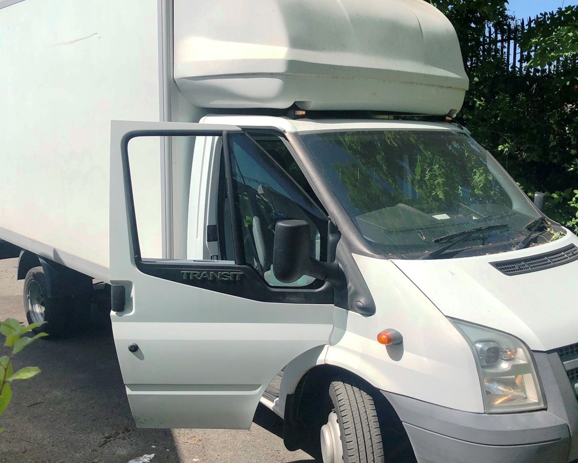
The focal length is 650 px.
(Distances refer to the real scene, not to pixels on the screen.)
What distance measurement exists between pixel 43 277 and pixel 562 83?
6.08 metres

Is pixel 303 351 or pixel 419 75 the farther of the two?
pixel 419 75

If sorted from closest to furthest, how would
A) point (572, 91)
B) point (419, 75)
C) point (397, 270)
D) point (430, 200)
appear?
point (397, 270)
point (430, 200)
point (419, 75)
point (572, 91)

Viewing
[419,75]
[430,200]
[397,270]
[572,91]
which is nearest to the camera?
[397,270]

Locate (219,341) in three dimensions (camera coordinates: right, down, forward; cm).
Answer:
(-36, 57, 336)

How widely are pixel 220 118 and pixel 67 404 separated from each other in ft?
8.64

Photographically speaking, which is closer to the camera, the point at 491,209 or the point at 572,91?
the point at 491,209

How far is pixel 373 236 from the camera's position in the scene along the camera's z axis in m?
3.16

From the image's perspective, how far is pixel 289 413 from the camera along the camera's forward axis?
3490 mm

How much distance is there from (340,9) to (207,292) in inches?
74.2

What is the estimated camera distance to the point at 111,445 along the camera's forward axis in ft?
14.1

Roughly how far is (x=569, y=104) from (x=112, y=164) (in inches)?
258

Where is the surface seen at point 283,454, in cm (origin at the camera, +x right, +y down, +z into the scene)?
(-4, 143, 413)

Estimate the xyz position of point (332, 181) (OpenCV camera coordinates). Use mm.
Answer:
(226, -256, 3322)

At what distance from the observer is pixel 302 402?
3.56 m

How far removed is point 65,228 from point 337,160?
2.54m

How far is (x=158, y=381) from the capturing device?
3.47 metres

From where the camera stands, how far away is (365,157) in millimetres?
3529

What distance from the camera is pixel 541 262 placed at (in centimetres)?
326

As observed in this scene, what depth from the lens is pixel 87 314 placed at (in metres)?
6.27

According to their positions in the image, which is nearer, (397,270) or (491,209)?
(397,270)

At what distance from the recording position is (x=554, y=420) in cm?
275

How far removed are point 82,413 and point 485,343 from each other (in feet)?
10.7
